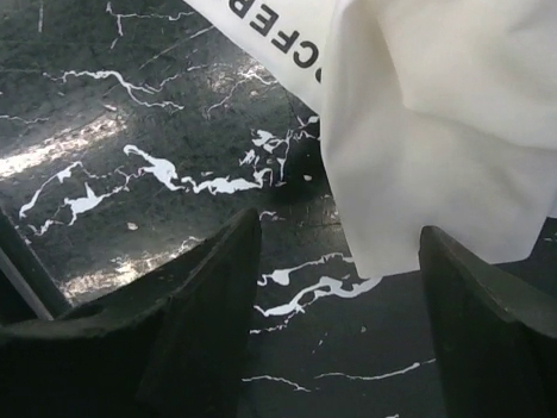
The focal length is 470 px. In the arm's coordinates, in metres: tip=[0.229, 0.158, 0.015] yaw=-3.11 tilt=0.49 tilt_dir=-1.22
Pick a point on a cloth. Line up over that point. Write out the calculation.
Cloth: pixel (490, 85)
Where the gripper would land: (339, 220)
Error right in the image ≈ 0.042 m
Error up in the image ≈ 0.051 m
Image right, in the arm's axes = (cos(yaw), sin(yaw)) = (cos(-3.11), sin(-3.11)) = (-1.000, -0.032)
Image up, in the arm's axes = (-sin(yaw), cos(yaw)) = (0.032, -1.000)
Move = error right × image right + error up × image up = 0.042 × (-1.000, -0.032) + 0.051 × (0.032, -1.000) = (-0.040, -0.052) m
Target = tip + move = (0.229, 0.158) + (-0.040, -0.052) = (0.189, 0.106) m
Distance to move = √((-0.040)² + (-0.052)²) = 0.066 m
Already lined up (within 0.02 m)? 0.066 ≥ 0.02, so no
